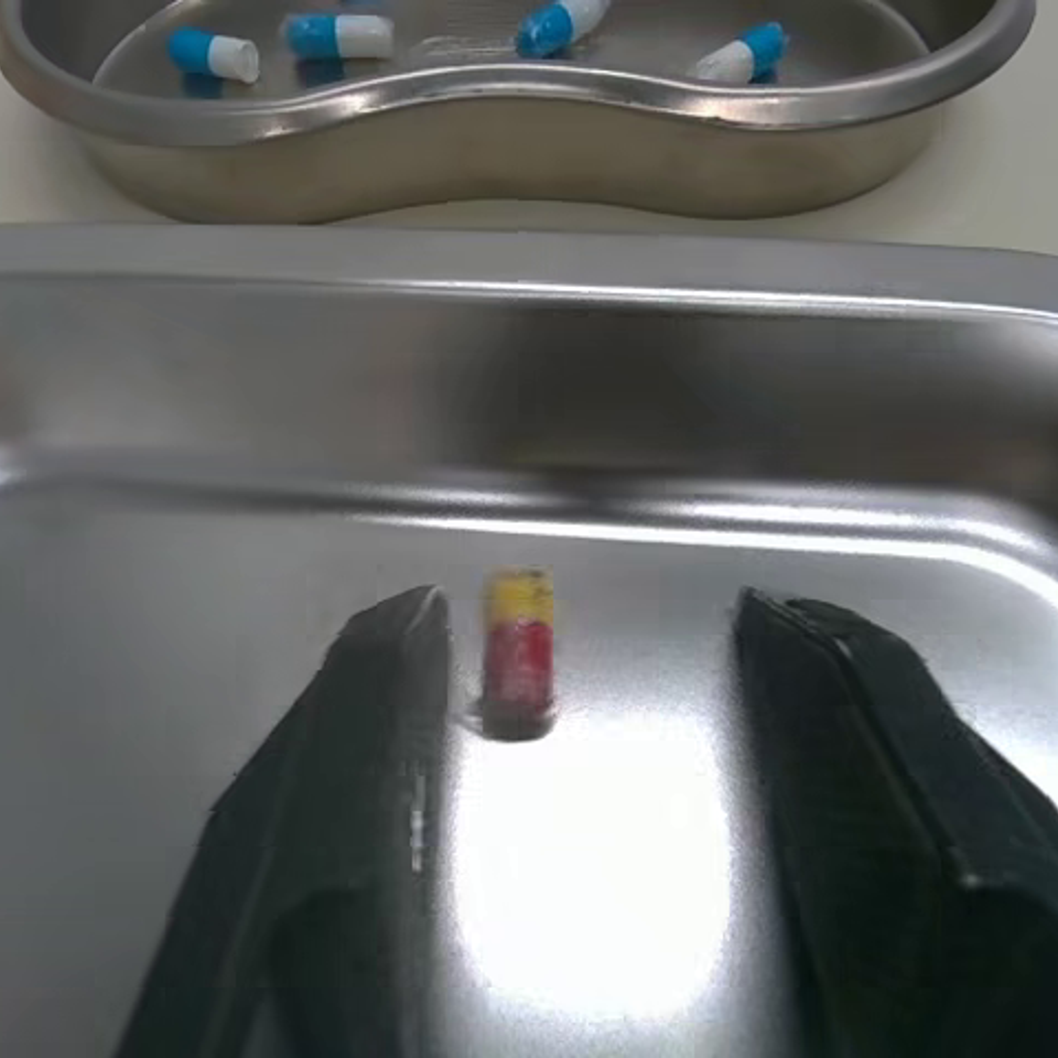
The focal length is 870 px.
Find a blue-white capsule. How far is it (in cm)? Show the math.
Location: (201, 54)
Edge pixels: (167, 46), (259, 63)
Apparent span = sqrt((259 - 167)**2 + (63 - 46)**2) = 94 px
Actual span ~ 1.8 cm
Depth = focal length * actual span / apparent span = 870 * 1.8 / 94 = 16.7 cm
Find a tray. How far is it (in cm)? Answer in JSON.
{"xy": [128, 461], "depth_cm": 12.1}
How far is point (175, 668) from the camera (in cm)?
10.4
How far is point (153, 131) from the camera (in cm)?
13.3
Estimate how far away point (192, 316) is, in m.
0.11
